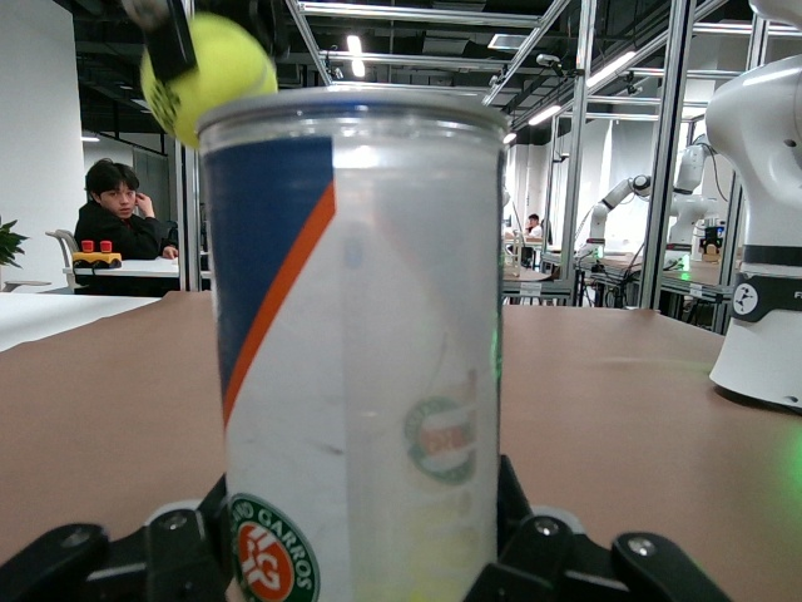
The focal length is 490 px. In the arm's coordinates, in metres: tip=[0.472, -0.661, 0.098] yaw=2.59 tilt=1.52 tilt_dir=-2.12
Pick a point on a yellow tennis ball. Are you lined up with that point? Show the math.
Yellow tennis ball: pixel (234, 68)
Where the gripper would land if lowered straight down: below the picture
Offset right in the picture ~ -0.086 m
Offset up in the picture ~ 0.120 m
Picture right, in the arm's axes = (cos(yaw), sin(yaw)) = (cos(2.59), sin(2.59)) = (-0.852, 0.524)
Picture up, in the arm's axes = (-sin(yaw), cos(yaw)) = (-0.524, -0.852)
Move = offset right * picture right + offset up * picture up = -0.086 * (-0.852, 0.524) + 0.120 * (-0.524, -0.852) = (0.010, -0.147) m
New position = tip + move = (0.472, -0.661) + (0.010, -0.147) = (0.482, -0.808) m
Length of the move = sqrt(0.010**2 + (-0.147)**2) = 0.147 m
Lined up (within 0.02 m)? 0.147 >= 0.02, so no
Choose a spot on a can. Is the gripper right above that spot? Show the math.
Can: pixel (355, 200)
Where the gripper would land if lowered straight down: below the picture
Offset right in the picture ~ 0.000 m
Offset up in the picture ~ -0.066 m, after correcting for the viewing angle (in raw pixels, the point is above the landing spot)
Picture right, in the arm's axes = (cos(yaw), sin(yaw)) = (cos(2.59), sin(2.59)) = (-0.852, 0.524)
Picture up, in the arm's axes = (-sin(yaw), cos(yaw)) = (-0.524, -0.852)
Move = offset right * picture right + offset up * picture up = 0.000 * (-0.852, 0.524) + (-0.066) * (-0.524, -0.852) = (0.035, 0.056) m
New position = tip + move = (0.472, -0.661) + (0.035, 0.056) = (0.507, -0.605) m
Length of the move = sqrt(0.035**2 + 0.056**2) = 0.066 m
Lined up (within 0.02 m)? 0.066 >= 0.02, so no
